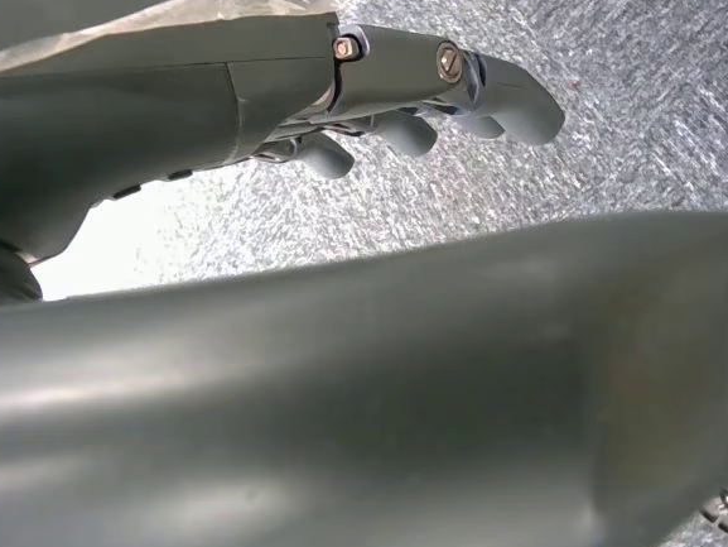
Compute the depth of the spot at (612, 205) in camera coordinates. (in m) approx. 0.551 meters
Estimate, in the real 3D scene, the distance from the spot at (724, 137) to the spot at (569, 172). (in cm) approx. 14.9 centimeters
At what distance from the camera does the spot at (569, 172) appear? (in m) approx. 0.581 meters
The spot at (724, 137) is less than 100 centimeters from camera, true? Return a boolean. true
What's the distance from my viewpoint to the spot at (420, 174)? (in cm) approx. 72.2 centimeters
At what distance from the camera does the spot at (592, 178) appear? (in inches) approx. 22.2 inches
